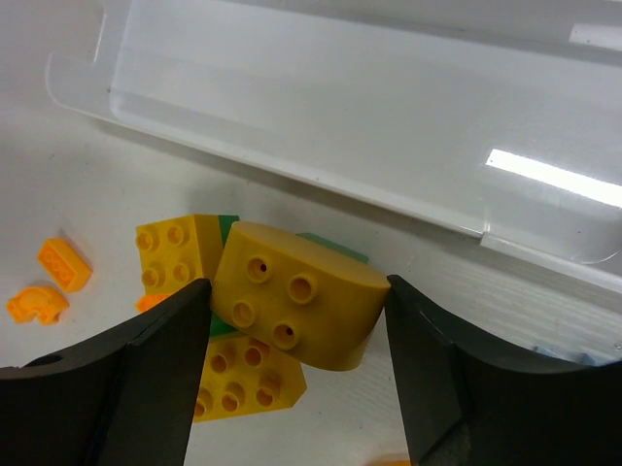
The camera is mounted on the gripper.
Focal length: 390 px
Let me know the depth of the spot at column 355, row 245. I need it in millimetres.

~176 millimetres

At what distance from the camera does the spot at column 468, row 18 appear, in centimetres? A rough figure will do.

~15 centimetres

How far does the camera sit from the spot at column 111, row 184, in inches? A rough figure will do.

~9 inches

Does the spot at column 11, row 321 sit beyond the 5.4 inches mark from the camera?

yes

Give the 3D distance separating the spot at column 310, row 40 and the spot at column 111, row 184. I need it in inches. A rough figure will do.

~5 inches

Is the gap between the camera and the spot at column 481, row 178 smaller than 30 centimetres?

yes

